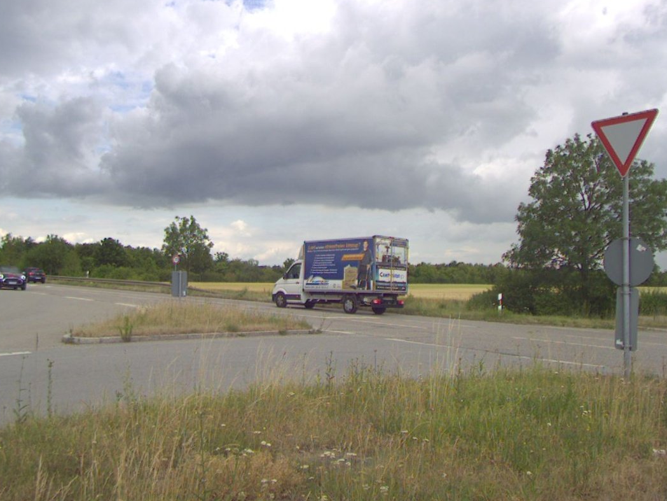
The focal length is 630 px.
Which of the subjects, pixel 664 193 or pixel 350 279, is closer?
pixel 350 279

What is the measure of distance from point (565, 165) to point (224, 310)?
22.1m

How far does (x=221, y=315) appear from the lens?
46.7ft

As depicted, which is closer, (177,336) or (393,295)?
(177,336)

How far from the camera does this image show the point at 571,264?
34220 mm

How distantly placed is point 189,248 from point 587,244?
113 feet

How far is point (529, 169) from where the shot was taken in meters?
33.2

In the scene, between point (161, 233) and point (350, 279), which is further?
point (161, 233)

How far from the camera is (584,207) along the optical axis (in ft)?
108

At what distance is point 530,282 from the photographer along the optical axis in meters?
34.4

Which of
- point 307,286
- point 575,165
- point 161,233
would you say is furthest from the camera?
point 161,233

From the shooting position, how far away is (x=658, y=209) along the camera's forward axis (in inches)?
1264

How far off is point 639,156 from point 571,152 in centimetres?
315

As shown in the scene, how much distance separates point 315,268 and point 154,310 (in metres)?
13.6

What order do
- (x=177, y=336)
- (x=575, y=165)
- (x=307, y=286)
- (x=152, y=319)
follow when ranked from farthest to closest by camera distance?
(x=575, y=165) > (x=307, y=286) > (x=152, y=319) > (x=177, y=336)

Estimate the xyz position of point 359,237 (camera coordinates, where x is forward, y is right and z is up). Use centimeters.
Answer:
(2604, 102, 51)

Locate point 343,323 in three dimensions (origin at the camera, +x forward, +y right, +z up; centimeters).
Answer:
(1672, 21, -185)

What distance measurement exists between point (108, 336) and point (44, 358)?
8.82 ft

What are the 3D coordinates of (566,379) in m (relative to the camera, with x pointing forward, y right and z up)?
(7.33, 2.59, -1.39)

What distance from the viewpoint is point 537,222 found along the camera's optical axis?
3142 centimetres

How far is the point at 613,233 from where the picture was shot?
1158 inches

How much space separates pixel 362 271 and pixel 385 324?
902 cm

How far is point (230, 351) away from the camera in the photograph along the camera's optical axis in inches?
412
